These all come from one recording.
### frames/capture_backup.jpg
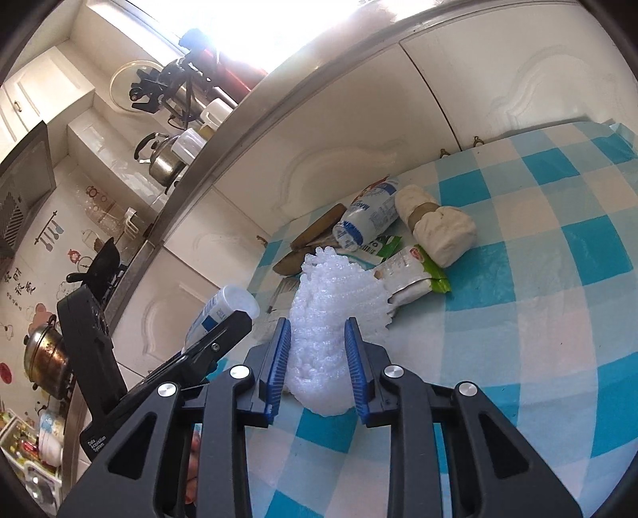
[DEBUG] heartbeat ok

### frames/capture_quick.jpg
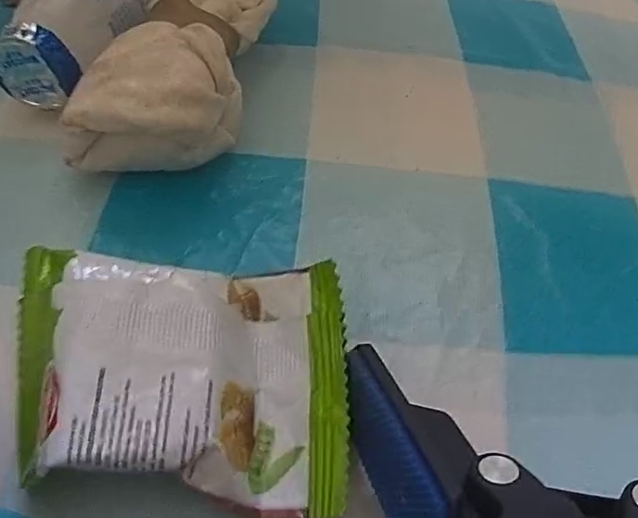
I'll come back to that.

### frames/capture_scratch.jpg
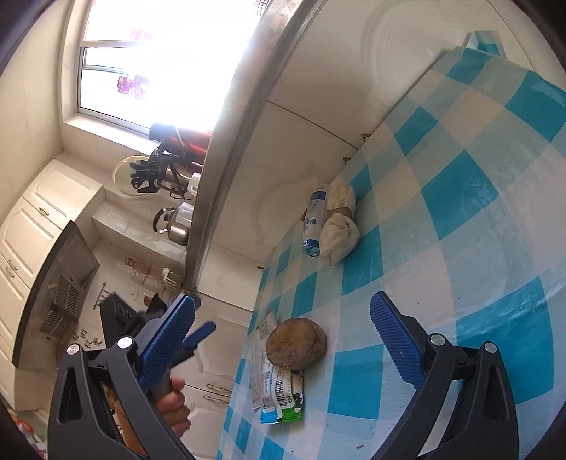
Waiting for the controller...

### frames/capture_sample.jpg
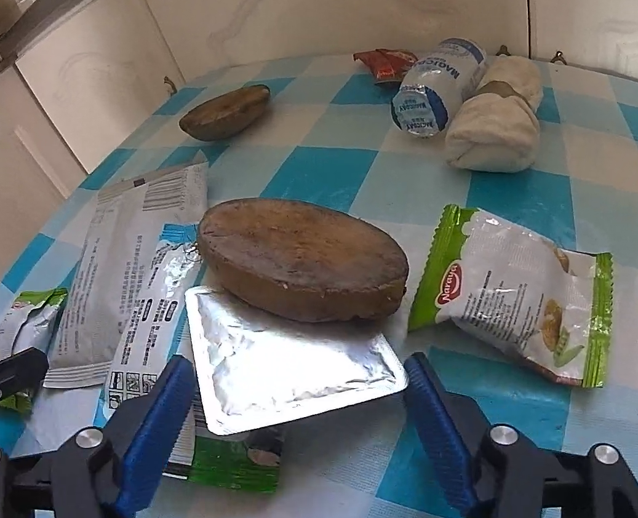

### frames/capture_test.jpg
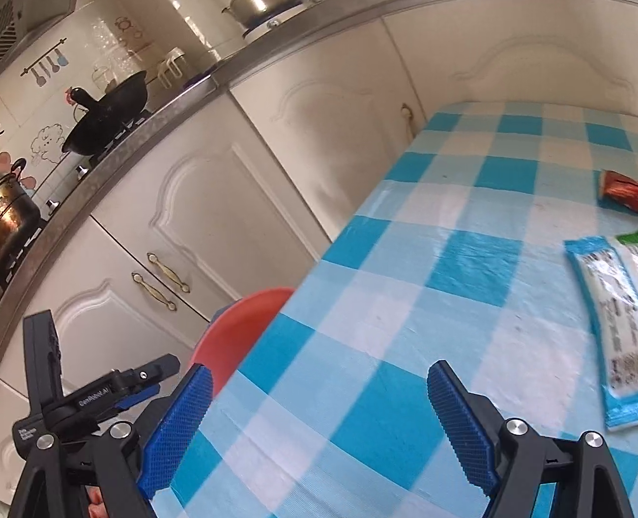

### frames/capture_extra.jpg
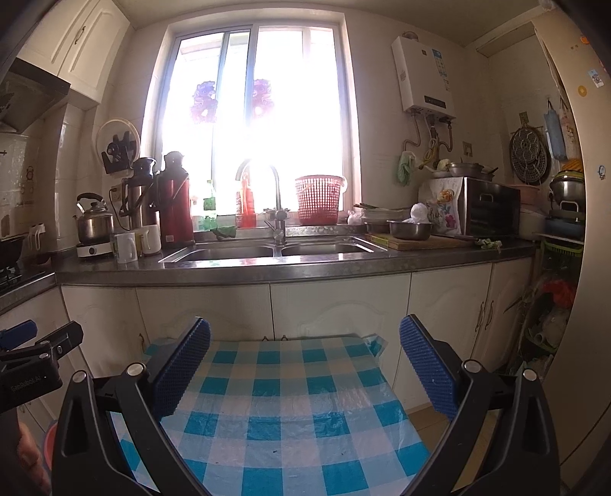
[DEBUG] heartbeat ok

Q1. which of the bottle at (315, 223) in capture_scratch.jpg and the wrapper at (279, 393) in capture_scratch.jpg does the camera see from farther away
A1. bottle

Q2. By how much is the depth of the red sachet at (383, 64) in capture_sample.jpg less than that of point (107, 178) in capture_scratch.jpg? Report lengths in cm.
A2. 81.0

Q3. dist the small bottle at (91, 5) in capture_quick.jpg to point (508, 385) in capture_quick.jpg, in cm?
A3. 16.3

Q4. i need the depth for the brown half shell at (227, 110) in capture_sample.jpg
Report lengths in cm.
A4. 25.2

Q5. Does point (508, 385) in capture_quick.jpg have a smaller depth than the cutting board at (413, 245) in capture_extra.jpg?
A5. yes

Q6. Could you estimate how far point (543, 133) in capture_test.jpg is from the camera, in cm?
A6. 24.3

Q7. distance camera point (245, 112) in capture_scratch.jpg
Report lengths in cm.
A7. 28.2

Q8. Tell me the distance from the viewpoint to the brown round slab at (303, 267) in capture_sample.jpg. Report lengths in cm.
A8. 13.6

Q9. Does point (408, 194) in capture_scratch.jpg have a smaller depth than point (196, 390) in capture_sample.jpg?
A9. no

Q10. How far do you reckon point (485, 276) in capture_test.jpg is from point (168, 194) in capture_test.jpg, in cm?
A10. 60.6

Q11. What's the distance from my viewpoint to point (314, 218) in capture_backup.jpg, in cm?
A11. 40.7

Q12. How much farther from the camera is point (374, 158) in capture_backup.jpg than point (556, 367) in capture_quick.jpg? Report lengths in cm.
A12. 18.5

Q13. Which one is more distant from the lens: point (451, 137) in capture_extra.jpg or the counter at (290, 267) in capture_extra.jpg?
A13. point (451, 137) in capture_extra.jpg

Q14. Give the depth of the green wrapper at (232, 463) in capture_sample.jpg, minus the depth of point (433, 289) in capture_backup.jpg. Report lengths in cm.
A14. -6.1

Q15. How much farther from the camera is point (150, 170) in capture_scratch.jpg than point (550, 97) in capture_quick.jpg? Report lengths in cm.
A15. 69.4

